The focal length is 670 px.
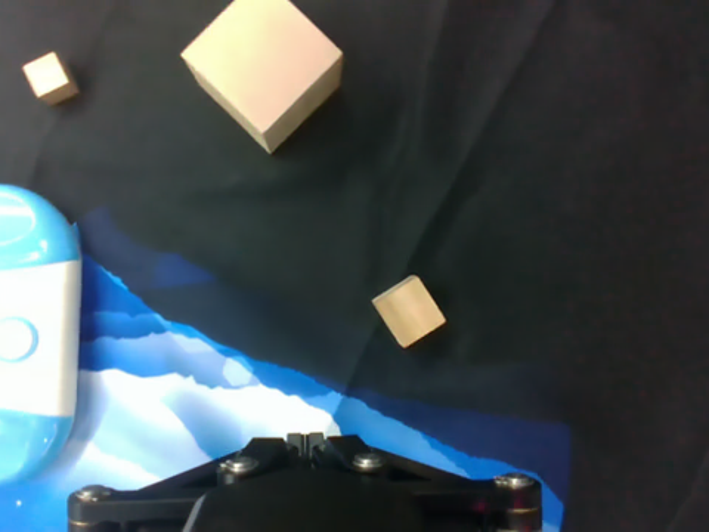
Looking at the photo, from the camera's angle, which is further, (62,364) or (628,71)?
(628,71)

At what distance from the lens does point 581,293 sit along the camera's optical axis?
414 mm

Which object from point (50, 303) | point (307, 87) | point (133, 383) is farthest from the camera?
point (133, 383)

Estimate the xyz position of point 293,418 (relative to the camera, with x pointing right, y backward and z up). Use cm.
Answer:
(-3.7, -40.3, -9.3)

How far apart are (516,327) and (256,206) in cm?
17.4

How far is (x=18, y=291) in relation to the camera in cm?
36.7

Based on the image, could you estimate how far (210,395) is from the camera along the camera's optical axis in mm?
399

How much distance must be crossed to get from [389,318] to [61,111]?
0.233 m

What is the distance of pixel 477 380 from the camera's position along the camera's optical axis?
0.409 metres

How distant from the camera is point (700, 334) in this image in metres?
0.418

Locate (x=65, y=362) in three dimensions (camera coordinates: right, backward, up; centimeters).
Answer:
(-16.6, -37.6, -5.5)

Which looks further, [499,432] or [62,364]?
[499,432]

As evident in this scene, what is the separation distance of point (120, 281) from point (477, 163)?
22.8 cm

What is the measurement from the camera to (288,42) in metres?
0.344

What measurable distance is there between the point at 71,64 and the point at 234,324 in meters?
0.185

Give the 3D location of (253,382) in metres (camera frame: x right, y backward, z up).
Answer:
(-0.061, -0.401, -0.070)

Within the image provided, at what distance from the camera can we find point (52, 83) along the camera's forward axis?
14.87 inches

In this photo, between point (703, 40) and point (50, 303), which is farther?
point (703, 40)

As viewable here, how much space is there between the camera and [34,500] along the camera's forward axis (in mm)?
392

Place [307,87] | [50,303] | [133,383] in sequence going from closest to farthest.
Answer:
[307,87], [50,303], [133,383]

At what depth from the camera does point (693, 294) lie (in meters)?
0.418

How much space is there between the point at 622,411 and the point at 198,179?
0.958ft

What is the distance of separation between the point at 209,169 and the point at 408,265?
13.5 centimetres
